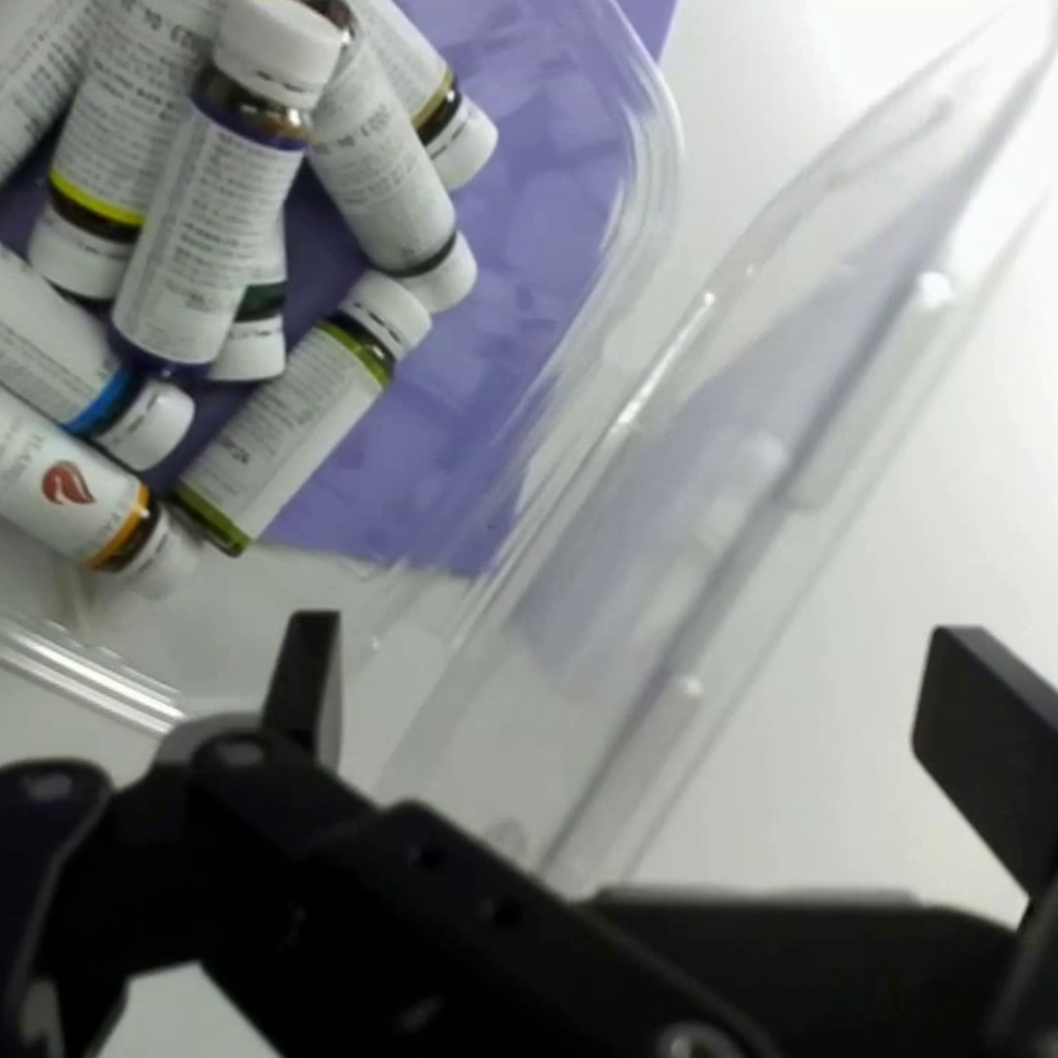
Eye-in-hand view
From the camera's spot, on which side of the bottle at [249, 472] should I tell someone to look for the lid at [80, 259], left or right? Left.
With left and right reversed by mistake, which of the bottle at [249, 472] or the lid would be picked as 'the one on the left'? The bottle.
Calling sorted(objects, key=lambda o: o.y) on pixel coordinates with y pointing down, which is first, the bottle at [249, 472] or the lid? The lid.
